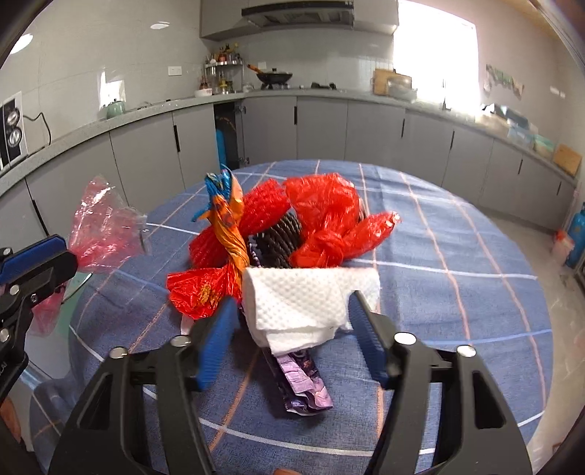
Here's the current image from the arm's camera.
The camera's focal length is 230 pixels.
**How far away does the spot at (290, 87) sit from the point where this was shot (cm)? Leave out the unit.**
160.5

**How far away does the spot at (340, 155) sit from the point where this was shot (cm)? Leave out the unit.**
164.2

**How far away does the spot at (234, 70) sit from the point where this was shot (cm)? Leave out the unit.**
180.7

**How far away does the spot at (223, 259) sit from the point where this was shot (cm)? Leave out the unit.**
19.9

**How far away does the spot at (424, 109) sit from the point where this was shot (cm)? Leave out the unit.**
122.1

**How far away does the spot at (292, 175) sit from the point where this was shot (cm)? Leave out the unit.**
39.8

